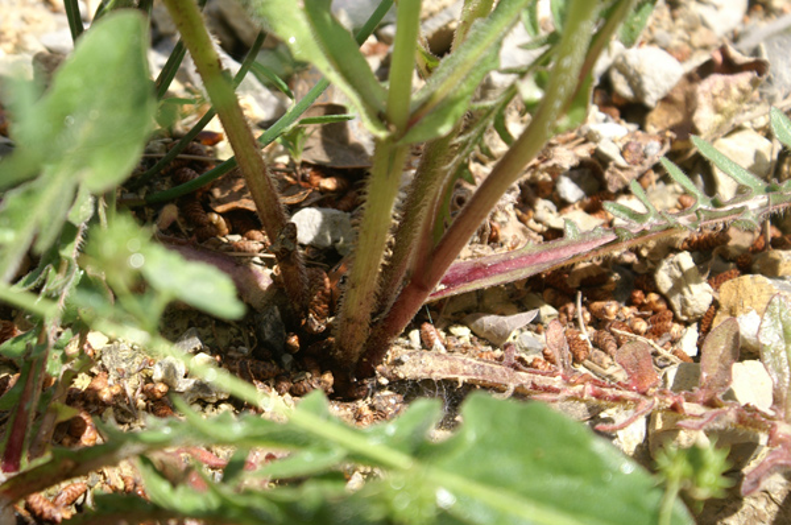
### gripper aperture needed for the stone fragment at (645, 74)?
0.9 in

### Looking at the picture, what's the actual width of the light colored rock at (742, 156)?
0.9 in

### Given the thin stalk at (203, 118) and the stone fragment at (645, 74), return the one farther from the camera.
The stone fragment

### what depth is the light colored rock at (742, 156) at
14.1 in

